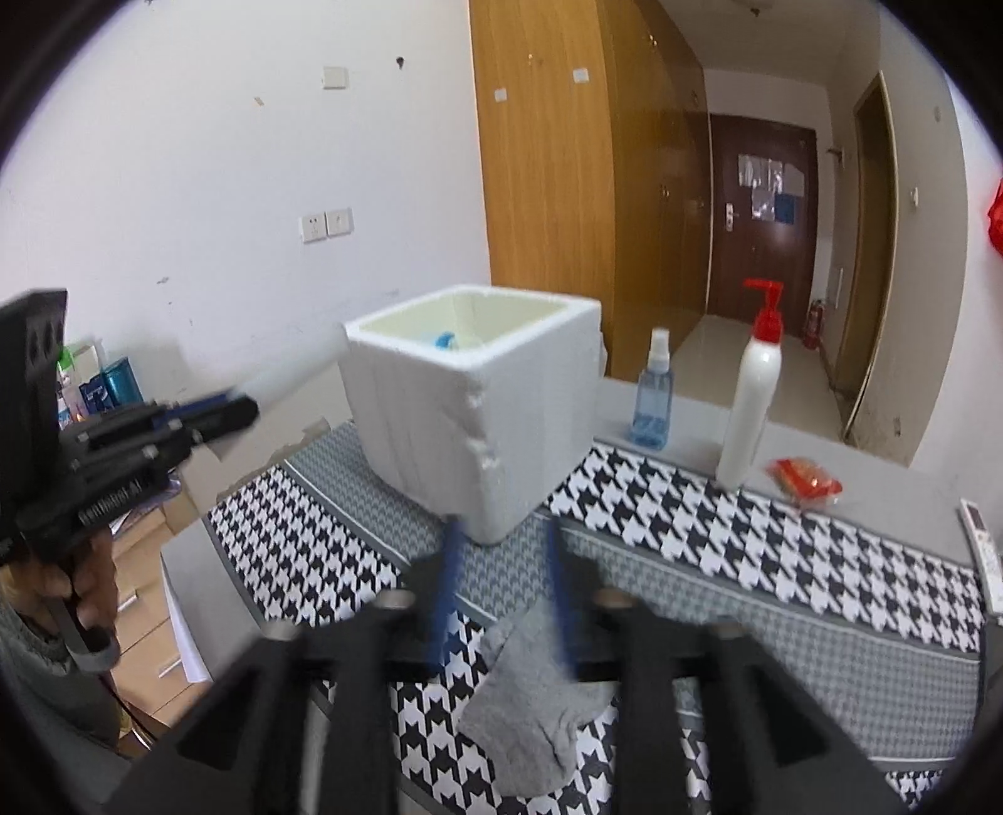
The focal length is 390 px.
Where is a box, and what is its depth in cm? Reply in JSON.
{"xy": [439, 426], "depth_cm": 25.9}
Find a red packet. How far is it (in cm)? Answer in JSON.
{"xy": [805, 479], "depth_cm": 29.5}
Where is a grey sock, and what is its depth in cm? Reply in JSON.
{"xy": [532, 709], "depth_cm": 18.7}
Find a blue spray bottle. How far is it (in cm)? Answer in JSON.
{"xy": [652, 402], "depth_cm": 38.0}
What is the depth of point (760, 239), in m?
2.610
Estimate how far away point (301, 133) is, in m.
0.769
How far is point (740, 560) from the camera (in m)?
0.261
